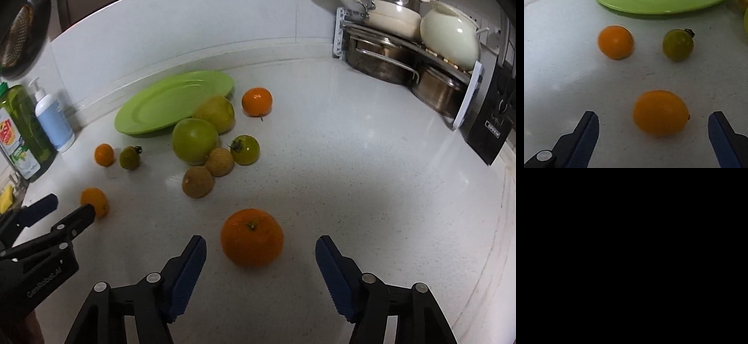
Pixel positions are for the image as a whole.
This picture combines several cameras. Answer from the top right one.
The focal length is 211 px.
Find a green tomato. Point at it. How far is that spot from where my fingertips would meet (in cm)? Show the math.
Where the fingertips would meet: pixel (652, 115), depth ≈ 13.1 cm
Green tomato: pixel (678, 45), depth ≈ 18.1 cm
Forward = object depth - fingertip depth = 18.1 - 13.1 = 5.0 cm
Right of the fingertips ≈ 2.2 cm
Down from the fingertips ≈ -4.8 cm
Distance = √(forward² + right² + down²) = √(5.0² + 2.2² + (-4.8)²) = 7.3 cm
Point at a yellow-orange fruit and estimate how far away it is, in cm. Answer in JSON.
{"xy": [661, 113], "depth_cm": 13.1}
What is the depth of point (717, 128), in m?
0.096
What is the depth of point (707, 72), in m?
0.183
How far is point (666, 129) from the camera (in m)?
0.132
